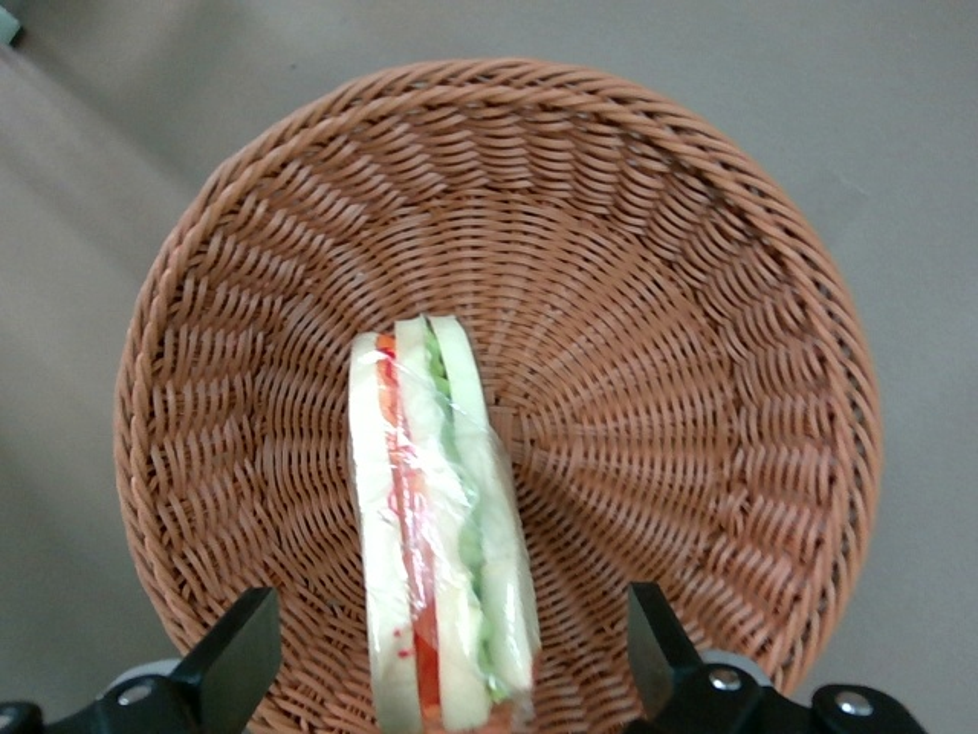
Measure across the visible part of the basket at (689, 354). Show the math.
Real size: about 28.9 cm
Edge pixels: (116, 396), (877, 396)
Size in pixels = 877 - 116 = 761 px
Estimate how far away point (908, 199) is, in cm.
26.1
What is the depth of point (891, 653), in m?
0.273
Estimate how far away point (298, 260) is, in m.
0.263
